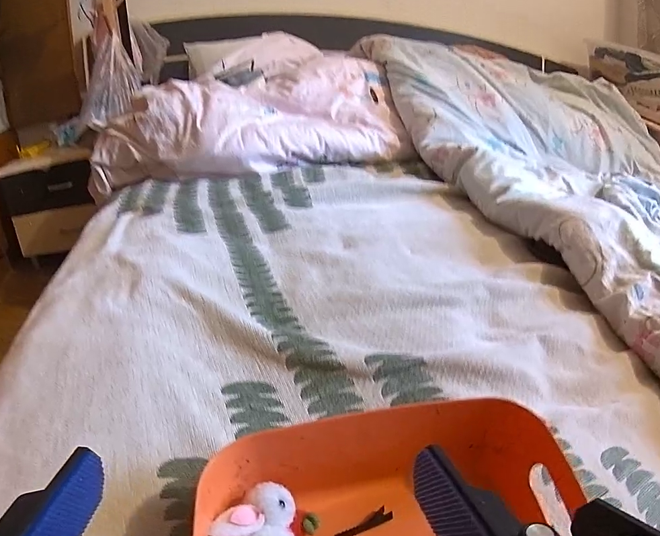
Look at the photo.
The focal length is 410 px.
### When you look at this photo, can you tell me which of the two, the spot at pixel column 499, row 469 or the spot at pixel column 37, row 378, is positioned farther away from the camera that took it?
The spot at pixel column 37, row 378.

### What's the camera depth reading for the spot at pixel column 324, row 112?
94 cm.

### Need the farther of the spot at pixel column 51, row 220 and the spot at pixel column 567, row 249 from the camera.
The spot at pixel column 51, row 220.

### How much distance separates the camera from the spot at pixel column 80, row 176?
118 cm.

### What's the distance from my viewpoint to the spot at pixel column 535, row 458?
21 cm.

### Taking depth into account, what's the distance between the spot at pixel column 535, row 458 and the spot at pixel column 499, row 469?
3 cm.

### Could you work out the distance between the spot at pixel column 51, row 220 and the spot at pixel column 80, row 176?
22 cm.

